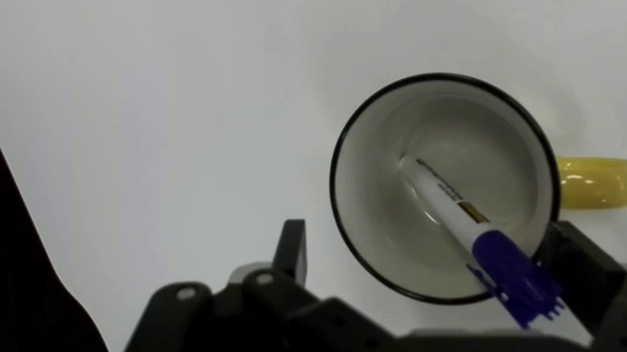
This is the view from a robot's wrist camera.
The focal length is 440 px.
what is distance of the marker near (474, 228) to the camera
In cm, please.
18.0 cm
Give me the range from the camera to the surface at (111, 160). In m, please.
0.425 m
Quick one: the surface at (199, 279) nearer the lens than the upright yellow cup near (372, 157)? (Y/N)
N
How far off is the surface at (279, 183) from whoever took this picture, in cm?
32.8 cm
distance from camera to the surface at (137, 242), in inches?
16.5 in
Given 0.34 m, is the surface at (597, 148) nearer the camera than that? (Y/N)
Y
